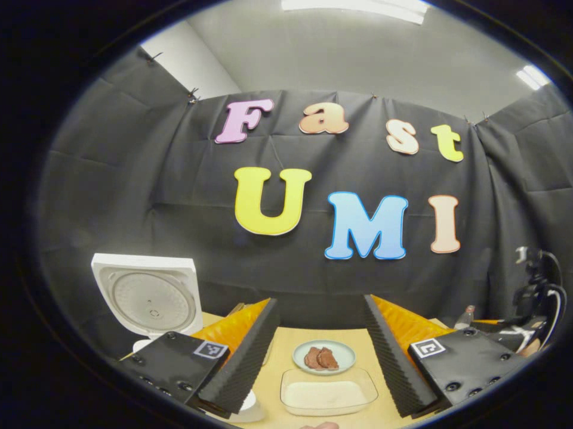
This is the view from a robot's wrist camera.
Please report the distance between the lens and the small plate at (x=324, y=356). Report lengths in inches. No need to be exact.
18 inches
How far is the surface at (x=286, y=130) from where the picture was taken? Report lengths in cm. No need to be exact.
89 centimetres
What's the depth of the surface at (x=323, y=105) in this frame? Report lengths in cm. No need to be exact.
87 centimetres
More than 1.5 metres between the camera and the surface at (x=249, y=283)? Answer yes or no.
No
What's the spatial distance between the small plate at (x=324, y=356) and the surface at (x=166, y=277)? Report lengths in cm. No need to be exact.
54 centimetres
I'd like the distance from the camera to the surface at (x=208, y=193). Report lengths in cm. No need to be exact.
87 centimetres
